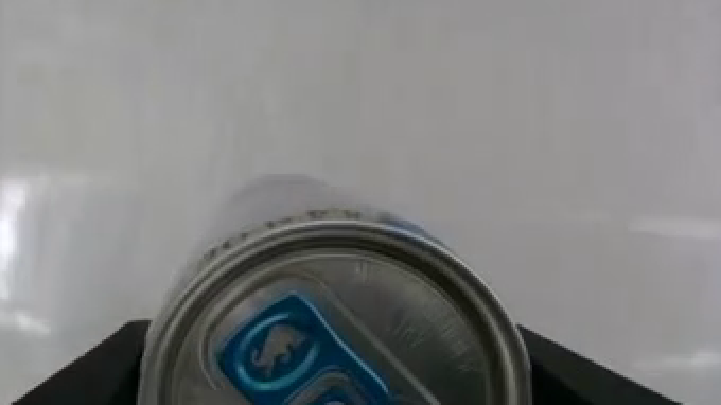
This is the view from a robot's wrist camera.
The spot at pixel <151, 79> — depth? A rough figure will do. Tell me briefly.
Maybe 268 mm.

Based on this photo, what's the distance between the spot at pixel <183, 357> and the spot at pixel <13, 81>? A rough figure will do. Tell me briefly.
214 mm or so.

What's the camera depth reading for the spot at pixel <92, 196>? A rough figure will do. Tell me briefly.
The depth is 258 mm.

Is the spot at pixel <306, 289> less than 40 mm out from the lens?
no

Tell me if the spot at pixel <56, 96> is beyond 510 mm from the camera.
no

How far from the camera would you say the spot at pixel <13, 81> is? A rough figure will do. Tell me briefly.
253 mm or so.

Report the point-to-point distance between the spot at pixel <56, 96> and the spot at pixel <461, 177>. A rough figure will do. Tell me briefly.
Best guess: 168 mm.

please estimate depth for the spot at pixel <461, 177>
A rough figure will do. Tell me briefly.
Looks like 299 mm.

